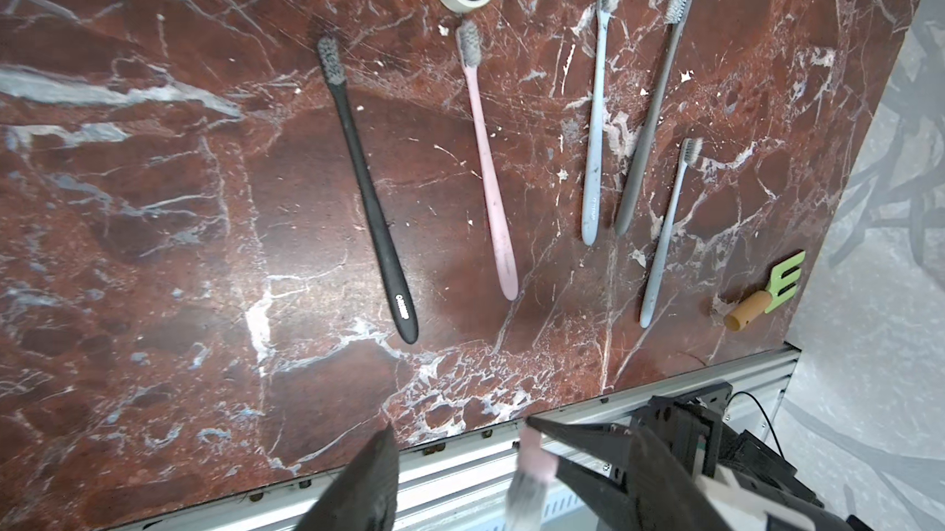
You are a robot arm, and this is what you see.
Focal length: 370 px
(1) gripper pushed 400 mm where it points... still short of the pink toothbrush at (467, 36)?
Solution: Nope
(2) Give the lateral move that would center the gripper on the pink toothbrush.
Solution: 25 mm left
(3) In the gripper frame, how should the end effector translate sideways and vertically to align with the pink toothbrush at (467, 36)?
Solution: 25 mm left, then 87 mm up
